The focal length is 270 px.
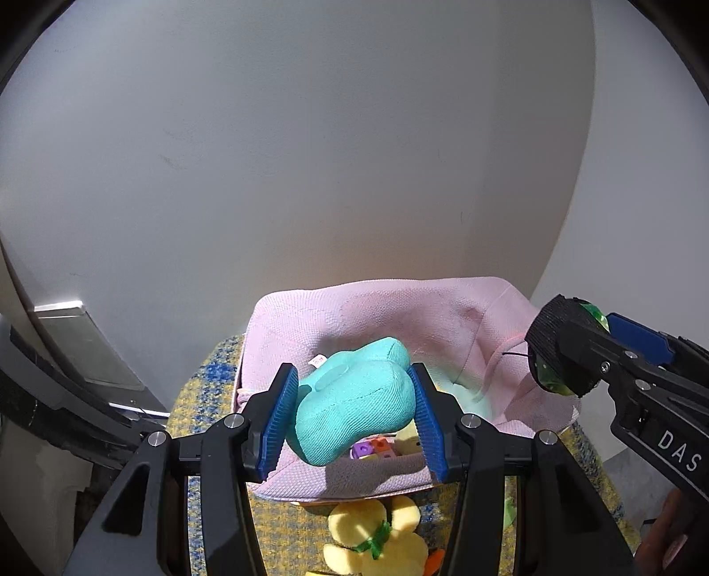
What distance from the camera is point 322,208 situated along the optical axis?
0.309 metres

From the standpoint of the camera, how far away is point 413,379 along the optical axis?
102mm

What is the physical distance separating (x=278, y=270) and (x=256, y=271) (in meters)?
0.032

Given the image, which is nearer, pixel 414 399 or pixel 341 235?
pixel 414 399

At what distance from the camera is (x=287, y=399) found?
94mm

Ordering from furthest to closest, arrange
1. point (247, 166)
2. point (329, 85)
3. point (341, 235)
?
point (341, 235) > point (247, 166) > point (329, 85)

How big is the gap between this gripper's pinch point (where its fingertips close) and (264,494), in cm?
10.8

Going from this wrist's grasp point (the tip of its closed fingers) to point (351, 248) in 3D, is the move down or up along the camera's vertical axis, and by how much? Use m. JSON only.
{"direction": "up", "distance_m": 0.095}

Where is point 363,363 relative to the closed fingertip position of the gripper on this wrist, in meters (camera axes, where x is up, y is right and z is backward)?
(0.009, 0.005, 0.028)

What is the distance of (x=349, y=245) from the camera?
0.345 m

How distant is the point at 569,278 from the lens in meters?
0.373

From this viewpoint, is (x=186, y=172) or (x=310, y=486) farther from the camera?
(x=186, y=172)

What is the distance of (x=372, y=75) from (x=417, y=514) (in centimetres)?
44.7

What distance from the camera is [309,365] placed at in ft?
0.691

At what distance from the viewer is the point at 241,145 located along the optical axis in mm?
248

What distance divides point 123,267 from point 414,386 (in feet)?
1.464

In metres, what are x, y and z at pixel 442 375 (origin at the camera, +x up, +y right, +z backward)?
(-0.101, 0.115, -0.321)

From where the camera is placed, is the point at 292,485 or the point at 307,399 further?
the point at 292,485

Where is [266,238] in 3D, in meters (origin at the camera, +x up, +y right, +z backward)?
(0.072, -0.108, -0.326)

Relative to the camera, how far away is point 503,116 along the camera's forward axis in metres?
0.227

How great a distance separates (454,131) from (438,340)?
24.0cm

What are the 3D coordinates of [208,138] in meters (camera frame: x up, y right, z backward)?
(0.175, -0.159, -0.233)

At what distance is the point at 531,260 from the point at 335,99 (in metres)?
0.364

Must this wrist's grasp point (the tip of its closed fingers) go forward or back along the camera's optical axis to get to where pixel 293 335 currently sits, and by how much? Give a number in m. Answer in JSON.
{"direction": "forward", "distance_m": 0.098}

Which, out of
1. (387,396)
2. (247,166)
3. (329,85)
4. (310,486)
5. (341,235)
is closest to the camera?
(387,396)

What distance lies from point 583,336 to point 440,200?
0.248 m

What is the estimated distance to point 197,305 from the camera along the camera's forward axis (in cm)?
38.0
